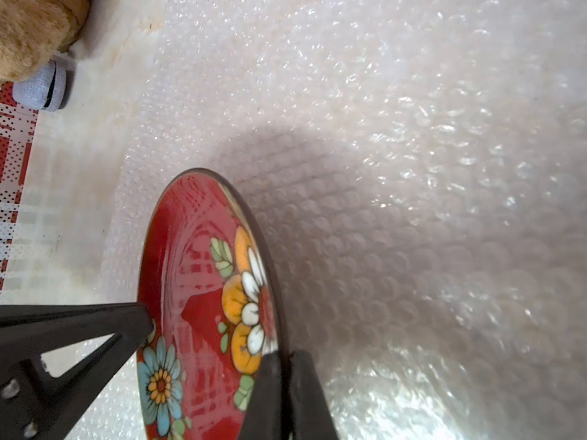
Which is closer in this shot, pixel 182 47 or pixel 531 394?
pixel 531 394

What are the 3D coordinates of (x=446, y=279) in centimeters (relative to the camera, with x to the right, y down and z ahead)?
(5.6, 2.0, 11.6)

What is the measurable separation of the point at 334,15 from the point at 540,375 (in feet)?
0.537

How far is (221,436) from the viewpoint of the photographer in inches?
5.79

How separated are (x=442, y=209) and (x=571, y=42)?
0.207 feet

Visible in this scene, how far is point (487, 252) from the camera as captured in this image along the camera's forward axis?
0.109m

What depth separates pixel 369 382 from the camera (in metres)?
0.129

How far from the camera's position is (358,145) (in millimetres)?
140

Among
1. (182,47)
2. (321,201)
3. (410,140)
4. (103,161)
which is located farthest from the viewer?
(103,161)

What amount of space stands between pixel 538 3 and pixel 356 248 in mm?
104

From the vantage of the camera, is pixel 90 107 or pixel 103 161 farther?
pixel 90 107

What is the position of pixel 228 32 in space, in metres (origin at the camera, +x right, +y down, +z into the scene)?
(-0.045, -0.122, 0.205)

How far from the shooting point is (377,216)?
0.434 ft

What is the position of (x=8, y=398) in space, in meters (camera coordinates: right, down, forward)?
(-0.130, 0.076, 0.136)

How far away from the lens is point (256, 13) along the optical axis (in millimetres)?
190

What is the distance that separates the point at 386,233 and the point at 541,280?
51mm

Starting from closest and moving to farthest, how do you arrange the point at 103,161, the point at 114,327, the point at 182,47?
the point at 114,327, the point at 182,47, the point at 103,161

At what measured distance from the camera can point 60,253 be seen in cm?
34.6

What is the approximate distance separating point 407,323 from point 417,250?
0.027 m

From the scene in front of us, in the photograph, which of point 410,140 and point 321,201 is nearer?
point 410,140

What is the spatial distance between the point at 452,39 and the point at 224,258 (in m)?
0.136

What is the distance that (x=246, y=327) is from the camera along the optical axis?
14.3 centimetres

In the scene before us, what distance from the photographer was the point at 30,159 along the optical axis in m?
0.465
